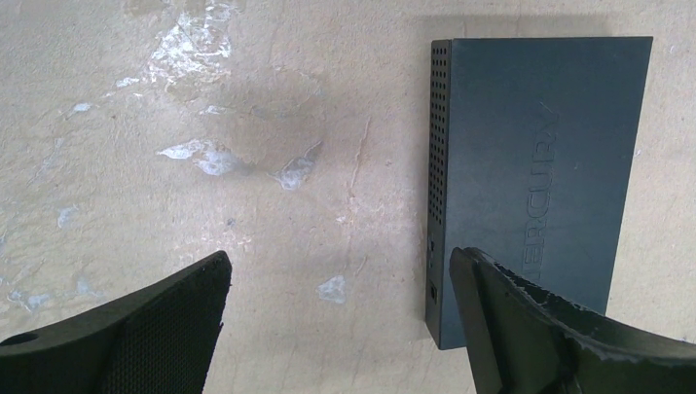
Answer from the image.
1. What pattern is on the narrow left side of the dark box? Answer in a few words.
rows of small holes
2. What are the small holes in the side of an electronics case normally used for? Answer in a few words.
ventilation and cooling
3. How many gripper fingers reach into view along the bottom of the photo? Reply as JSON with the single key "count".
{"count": 2}
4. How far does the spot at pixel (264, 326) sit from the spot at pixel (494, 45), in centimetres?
18.3
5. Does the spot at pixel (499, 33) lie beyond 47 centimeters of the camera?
No.
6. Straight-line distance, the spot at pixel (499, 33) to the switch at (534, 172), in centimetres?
7.0
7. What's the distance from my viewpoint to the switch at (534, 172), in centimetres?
19.5
